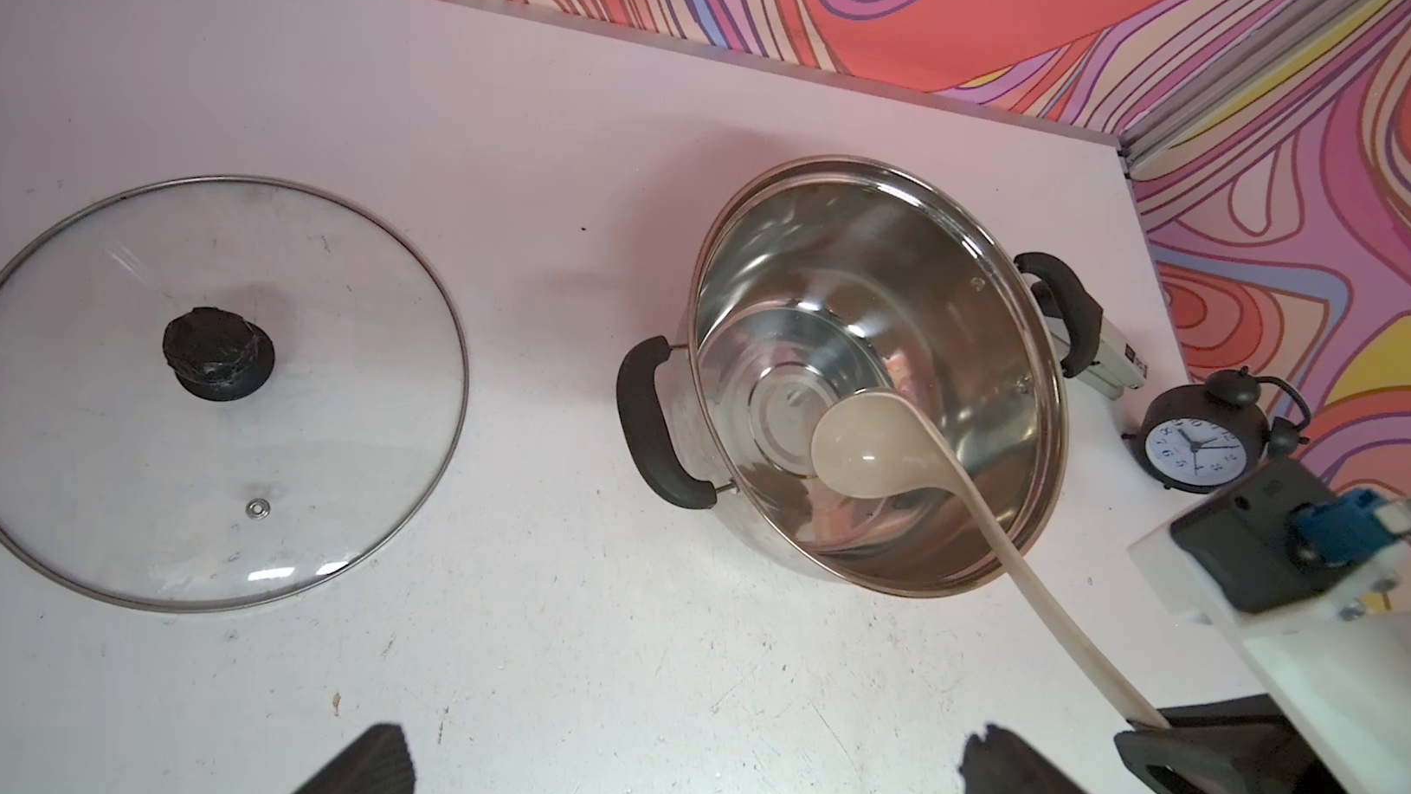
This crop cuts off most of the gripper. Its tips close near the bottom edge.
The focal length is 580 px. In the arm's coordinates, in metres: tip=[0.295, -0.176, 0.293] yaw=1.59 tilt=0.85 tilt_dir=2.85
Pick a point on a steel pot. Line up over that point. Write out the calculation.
Steel pot: pixel (936, 284)
Going straight down, the gripper lands at: (540, 677)
Offset right in the picture ≈ 0.250 m
Offset up in the picture ≈ 0.244 m
Picture right, in the arm's axes = (cos(yaw), sin(yaw)) = (cos(1.59), sin(1.59)) = (-0.019, 1.000)
Picture up, in the arm's axes = (-sin(yaw), cos(yaw)) = (-1.000, -0.019)
Move = offset right × picture right + offset up × picture up = 0.250 × (-0.019, 1.000) + 0.244 × (-1.000, -0.019) = (-0.249, 0.245) m
Target = tip + move = (0.295, -0.176) + (-0.249, 0.245) = (0.046, 0.069) m
Length of the move = √((-0.249)² + 0.245²) = 0.349 m
Lined up already (within 0.02 m)? 0.349 ≥ 0.02, so no
